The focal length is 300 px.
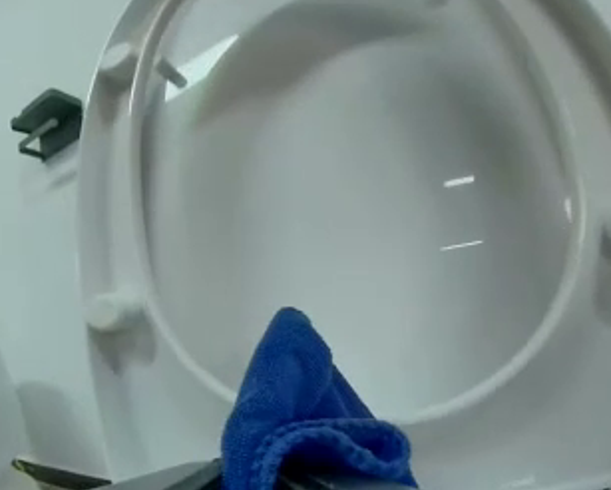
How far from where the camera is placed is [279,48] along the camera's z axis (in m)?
0.246

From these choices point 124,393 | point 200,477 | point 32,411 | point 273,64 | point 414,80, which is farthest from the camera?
point 32,411

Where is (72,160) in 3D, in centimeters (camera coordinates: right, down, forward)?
(-57.1, -24.3, 62.4)

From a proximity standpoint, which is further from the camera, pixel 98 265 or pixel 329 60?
pixel 329 60

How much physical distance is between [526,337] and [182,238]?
26.7 centimetres

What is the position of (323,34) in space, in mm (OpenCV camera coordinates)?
(20, -176, 237)

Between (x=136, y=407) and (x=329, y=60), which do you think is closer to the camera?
(x=136, y=407)

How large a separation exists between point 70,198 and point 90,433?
67.4 centimetres

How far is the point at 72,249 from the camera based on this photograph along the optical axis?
618mm

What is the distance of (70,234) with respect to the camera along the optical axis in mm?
620

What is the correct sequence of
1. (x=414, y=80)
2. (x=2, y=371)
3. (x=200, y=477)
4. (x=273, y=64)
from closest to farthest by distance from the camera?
(x=200, y=477) → (x=414, y=80) → (x=273, y=64) → (x=2, y=371)

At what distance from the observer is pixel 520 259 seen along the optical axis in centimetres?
17.8

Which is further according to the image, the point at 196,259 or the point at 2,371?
the point at 2,371

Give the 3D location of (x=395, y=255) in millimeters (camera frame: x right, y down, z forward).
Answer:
(59, 6, 200)

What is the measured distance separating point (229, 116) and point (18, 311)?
955mm

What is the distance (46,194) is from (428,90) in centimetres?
88.5

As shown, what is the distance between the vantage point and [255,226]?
230 millimetres

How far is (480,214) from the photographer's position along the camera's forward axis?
0.190m

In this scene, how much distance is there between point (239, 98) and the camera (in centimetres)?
24.9

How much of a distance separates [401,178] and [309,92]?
99 mm

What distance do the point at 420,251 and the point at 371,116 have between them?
0.102 m

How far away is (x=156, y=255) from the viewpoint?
24.8cm

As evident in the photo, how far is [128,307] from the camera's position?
0.573 feet
